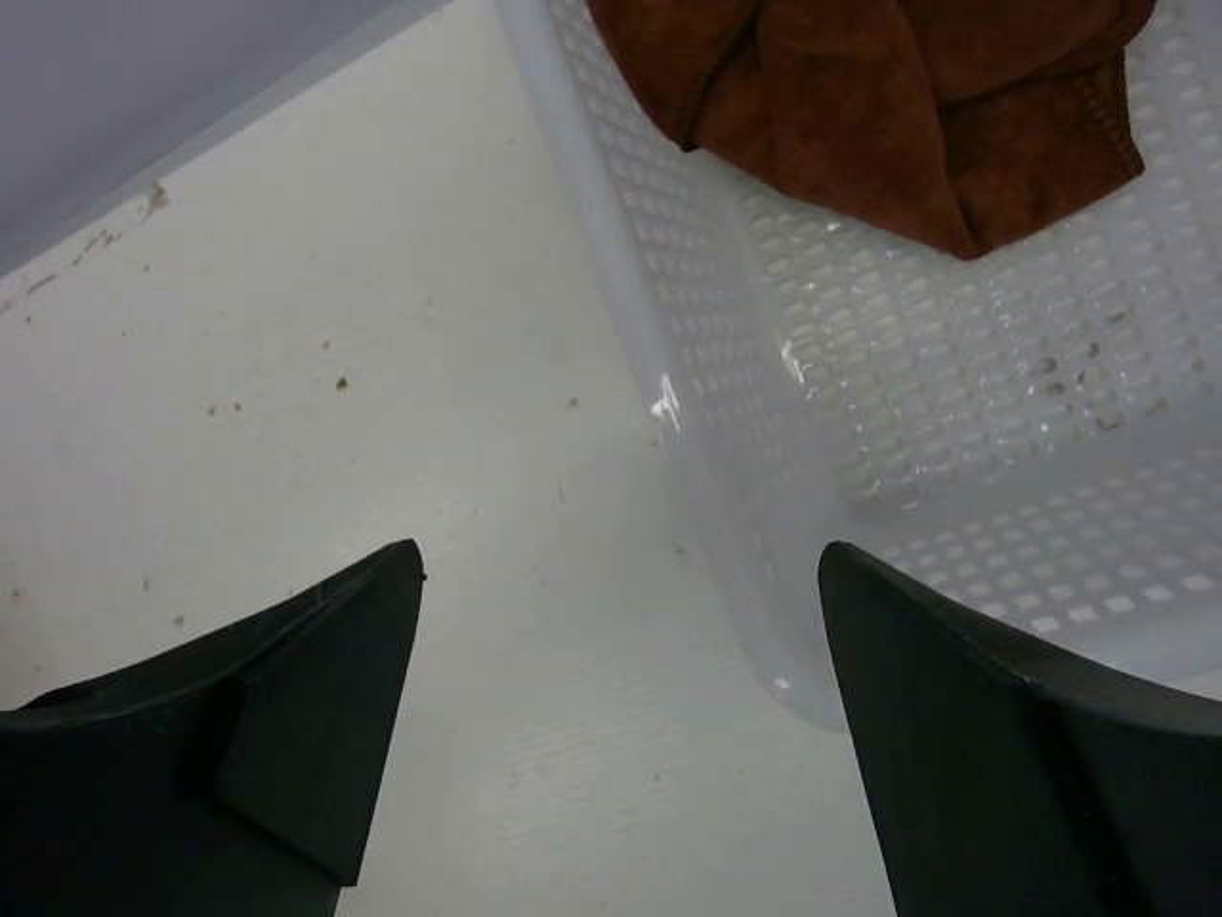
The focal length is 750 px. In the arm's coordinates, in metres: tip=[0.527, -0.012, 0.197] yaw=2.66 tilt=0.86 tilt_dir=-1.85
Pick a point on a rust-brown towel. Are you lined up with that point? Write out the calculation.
Rust-brown towel: at (898, 96)
Spot straight below the gripper: (683, 519)
Gap right in the image ≈ 0.065 m
Gap up in the image ≈ 0.133 m
Image right, in the arm's axes = (cos(yaw), sin(yaw)) = (cos(2.66), sin(2.66)) = (-0.886, 0.463)
Image up, in the arm's axes = (-sin(yaw), cos(yaw)) = (-0.463, -0.886)
Move = gap right × image right + gap up × image up = 0.065 × (-0.886, 0.463) + 0.133 × (-0.463, -0.886) = (-0.119, -0.088) m
New position = tip + move = (0.527, -0.012) + (-0.119, -0.088) = (0.408, -0.100) m
Distance to move = √((-0.119)² + (-0.088)²) = 0.148 m
Lined up (within 0.02 m)? 0.148 ≥ 0.02, so no
